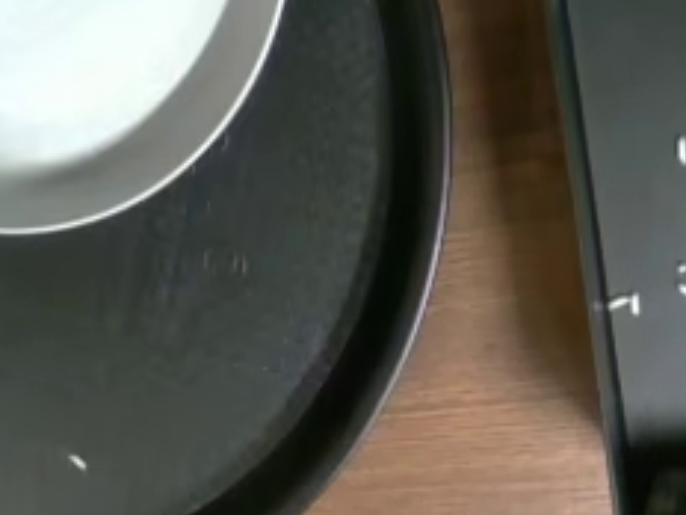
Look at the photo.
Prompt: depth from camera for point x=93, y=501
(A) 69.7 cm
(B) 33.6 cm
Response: B

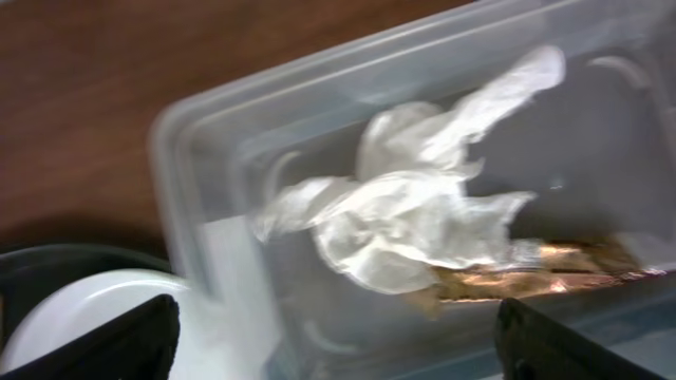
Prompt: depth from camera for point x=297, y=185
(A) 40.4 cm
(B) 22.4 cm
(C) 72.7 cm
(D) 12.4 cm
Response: B

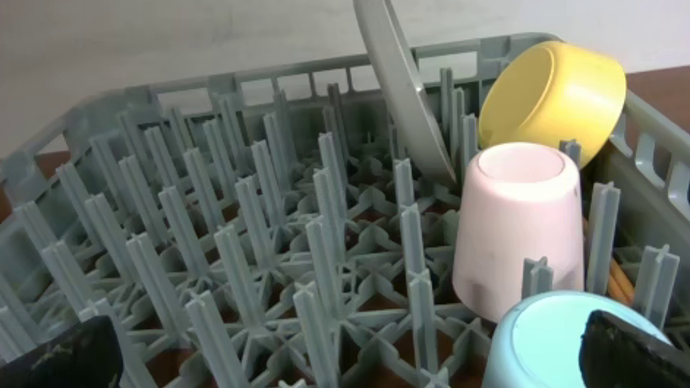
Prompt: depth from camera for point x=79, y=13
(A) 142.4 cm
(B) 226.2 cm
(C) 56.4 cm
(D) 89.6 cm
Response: C

